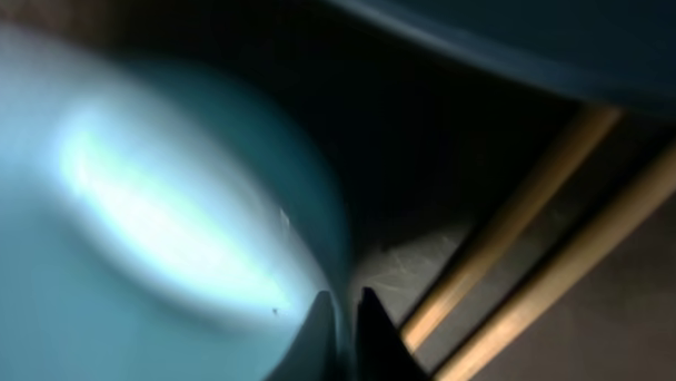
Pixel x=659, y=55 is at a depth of 0.069 m.
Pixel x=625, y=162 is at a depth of 0.079 m.
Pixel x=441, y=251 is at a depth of 0.102 m.
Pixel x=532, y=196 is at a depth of 0.088 m.
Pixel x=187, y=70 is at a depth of 0.102 m.
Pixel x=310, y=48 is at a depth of 0.089 m.
